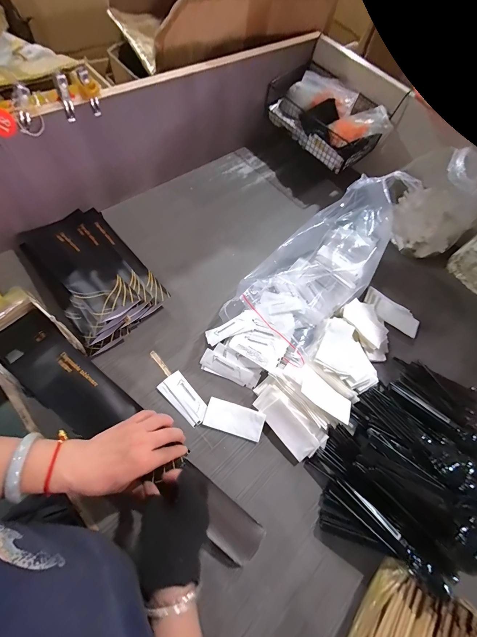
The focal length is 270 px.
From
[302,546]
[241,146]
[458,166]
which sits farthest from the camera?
[241,146]

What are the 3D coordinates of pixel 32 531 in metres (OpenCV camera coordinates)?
(-0.190, 0.195, 0.246)

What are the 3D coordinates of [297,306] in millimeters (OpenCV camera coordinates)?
(117, -23, 531)

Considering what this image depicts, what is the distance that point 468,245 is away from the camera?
60.5 cm

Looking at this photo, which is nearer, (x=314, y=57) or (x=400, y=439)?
(x=400, y=439)

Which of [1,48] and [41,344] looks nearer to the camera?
[41,344]

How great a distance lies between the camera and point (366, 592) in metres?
0.360

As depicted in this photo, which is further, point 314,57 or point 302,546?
point 314,57

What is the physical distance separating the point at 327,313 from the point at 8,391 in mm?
547

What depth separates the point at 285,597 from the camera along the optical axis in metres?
0.366

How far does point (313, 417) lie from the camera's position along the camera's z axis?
42.6 cm

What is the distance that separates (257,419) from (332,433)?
129mm

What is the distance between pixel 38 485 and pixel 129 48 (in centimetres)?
95.9

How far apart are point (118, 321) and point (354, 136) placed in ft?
2.108

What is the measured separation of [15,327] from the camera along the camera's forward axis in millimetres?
430

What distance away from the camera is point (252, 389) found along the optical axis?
0.474 m

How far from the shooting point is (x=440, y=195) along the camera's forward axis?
64.6 cm

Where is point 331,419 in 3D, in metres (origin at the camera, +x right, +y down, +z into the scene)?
(0.152, 0.165, 0.435)

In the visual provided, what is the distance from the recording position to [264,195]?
0.683 m

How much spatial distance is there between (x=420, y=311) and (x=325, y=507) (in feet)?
1.494

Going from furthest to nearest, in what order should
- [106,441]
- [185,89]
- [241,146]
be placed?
[241,146]
[185,89]
[106,441]

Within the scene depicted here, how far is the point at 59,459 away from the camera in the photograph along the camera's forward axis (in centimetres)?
29.3

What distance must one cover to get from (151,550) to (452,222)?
33.73 inches
